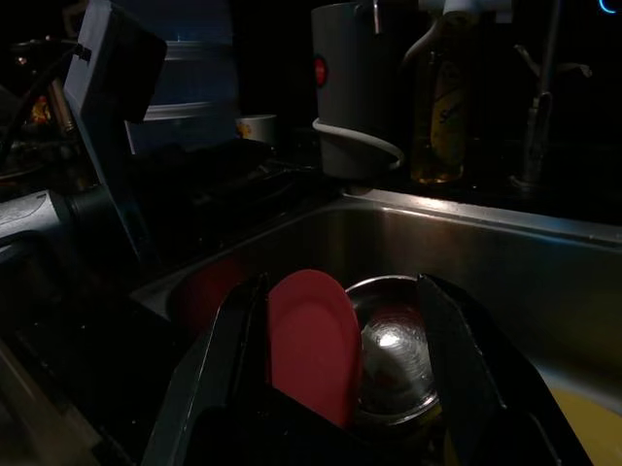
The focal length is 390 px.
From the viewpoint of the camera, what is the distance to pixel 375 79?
0.524 meters

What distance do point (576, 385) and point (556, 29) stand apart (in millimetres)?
389

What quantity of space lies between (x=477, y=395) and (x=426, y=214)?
0.454 metres

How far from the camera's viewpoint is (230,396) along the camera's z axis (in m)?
0.067

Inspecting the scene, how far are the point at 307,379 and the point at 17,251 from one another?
10.46 inches

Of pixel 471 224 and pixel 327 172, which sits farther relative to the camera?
pixel 327 172

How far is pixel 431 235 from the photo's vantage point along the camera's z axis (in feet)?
1.653

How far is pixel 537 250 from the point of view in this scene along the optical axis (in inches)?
17.05

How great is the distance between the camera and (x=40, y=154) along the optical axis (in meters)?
0.880

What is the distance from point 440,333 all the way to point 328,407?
0.916ft

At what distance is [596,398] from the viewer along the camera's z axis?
427mm

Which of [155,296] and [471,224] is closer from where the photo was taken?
[155,296]

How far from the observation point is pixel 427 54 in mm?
477

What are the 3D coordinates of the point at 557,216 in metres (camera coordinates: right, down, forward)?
(0.274, -0.012, 0.436)

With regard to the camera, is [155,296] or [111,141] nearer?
[111,141]

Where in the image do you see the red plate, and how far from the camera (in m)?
(313,344), 0.387 m

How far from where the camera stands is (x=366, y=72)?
1.699 feet

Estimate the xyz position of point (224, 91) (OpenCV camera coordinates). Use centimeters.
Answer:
(-16.5, -26.0, 74.9)
